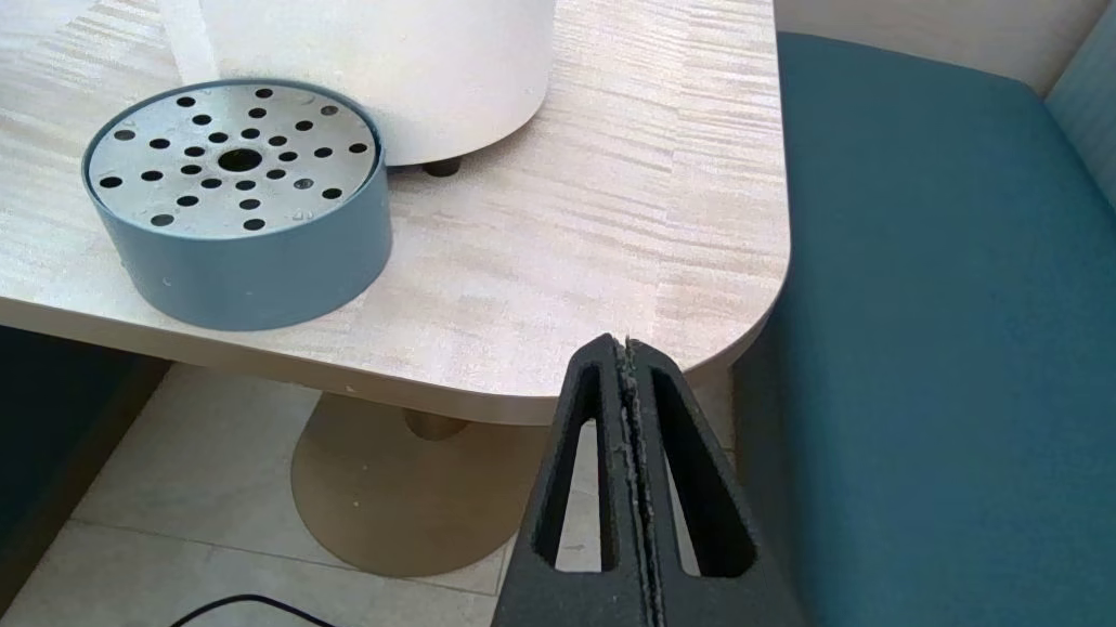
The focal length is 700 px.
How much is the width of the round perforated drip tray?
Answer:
Roughly 113 millimeters.
